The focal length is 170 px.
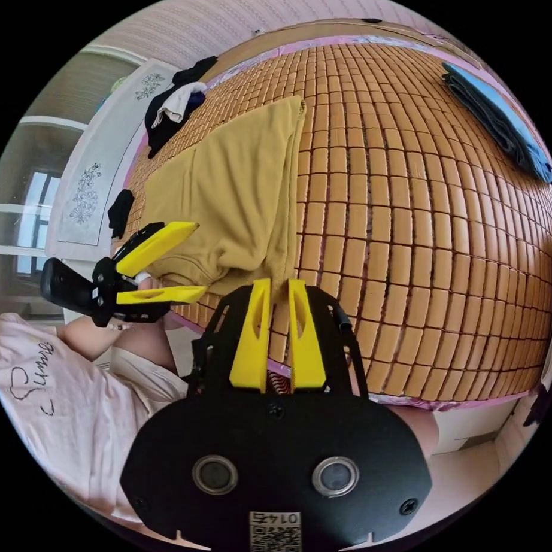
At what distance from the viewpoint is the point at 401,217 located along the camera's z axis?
0.456ft

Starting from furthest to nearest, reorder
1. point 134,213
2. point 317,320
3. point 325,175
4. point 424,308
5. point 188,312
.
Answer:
point 134,213 > point 188,312 > point 325,175 > point 424,308 > point 317,320

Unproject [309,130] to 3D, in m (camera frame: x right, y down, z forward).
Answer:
(0.048, -0.213, 0.187)

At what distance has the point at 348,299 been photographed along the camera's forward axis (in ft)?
0.535

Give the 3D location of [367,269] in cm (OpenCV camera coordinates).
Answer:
(9.3, -0.7, 15.6)

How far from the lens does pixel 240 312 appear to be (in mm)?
88

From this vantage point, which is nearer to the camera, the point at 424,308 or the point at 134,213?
the point at 424,308

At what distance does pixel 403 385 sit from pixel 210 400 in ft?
0.639

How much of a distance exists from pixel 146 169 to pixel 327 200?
852mm

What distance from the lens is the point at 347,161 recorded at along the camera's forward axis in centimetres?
16.5

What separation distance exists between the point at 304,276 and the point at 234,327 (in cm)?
12.0

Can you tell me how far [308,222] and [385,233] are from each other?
3.38 inches

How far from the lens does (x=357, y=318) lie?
15.7 centimetres

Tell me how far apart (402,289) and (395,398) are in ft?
0.406

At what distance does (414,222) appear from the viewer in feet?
0.435

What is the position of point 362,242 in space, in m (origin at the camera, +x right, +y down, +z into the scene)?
(0.090, -0.035, 0.158)

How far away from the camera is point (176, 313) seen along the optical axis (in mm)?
306

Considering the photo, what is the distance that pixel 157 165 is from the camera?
0.473m

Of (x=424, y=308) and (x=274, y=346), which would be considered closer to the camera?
(x=424, y=308)

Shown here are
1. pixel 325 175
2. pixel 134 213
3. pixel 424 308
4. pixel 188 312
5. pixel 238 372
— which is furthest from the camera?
pixel 134 213

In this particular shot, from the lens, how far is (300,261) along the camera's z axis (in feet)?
0.620

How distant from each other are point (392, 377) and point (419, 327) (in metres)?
0.061

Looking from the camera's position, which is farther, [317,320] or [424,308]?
[424,308]
